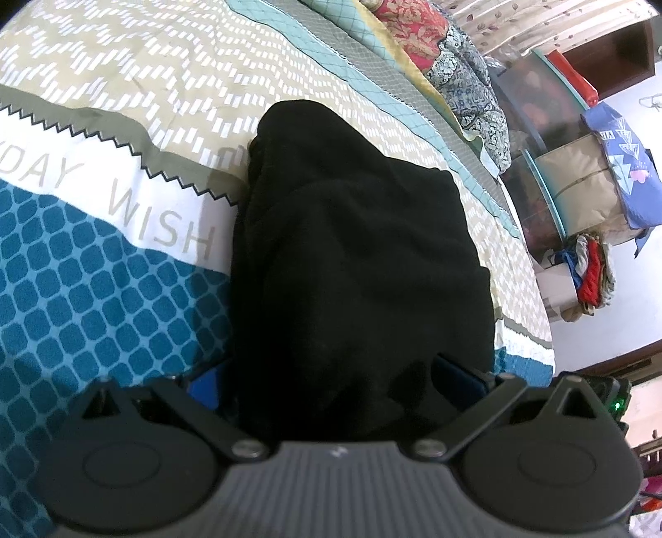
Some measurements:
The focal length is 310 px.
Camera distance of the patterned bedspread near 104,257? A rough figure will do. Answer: The patterned bedspread near 104,257 sits about 10 cm away.
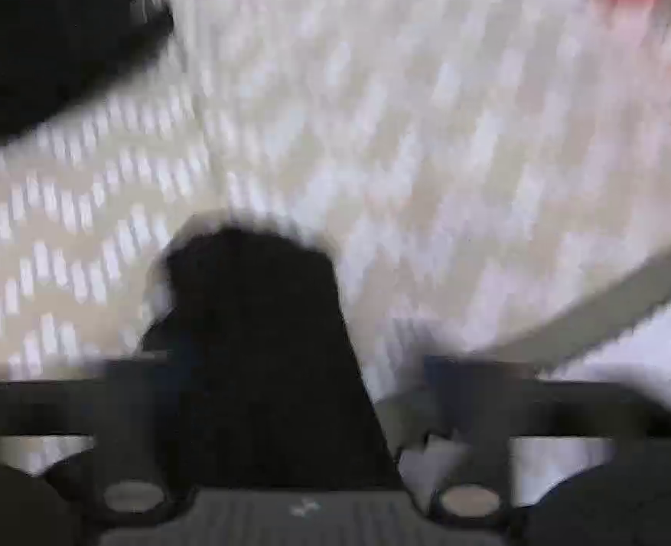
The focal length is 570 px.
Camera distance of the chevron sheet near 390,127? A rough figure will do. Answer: The chevron sheet near 390,127 sits about 25 cm away.
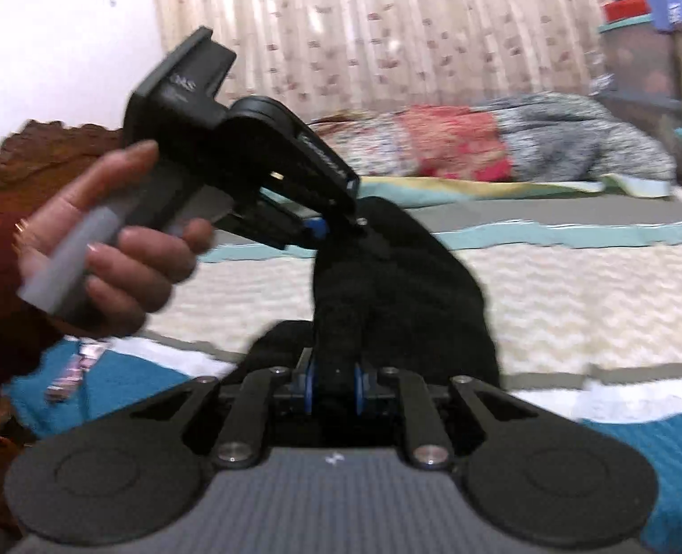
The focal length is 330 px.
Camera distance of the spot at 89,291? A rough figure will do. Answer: The spot at 89,291 sits about 12 cm away.
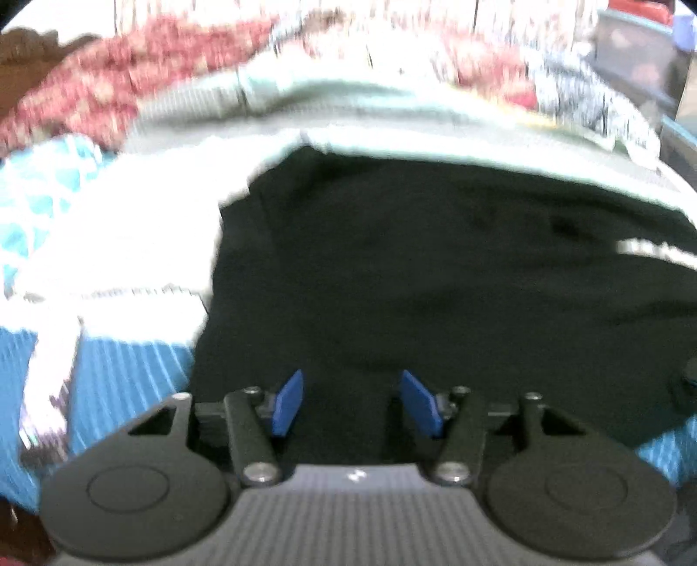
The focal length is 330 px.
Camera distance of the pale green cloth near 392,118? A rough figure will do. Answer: The pale green cloth near 392,118 sits about 54 cm away.
